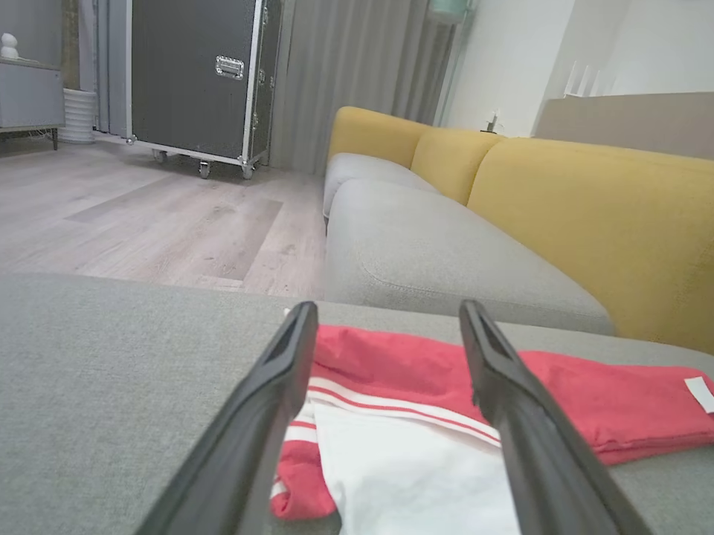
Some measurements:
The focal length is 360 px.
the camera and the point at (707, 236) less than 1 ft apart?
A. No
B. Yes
A. No

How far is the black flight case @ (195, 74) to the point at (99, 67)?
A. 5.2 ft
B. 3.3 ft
A. 5.2 ft

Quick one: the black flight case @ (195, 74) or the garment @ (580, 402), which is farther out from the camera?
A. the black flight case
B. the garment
A. the black flight case

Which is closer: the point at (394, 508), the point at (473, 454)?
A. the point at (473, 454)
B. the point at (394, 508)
B. the point at (394, 508)

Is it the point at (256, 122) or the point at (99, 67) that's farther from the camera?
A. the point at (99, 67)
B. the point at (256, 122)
A. the point at (99, 67)

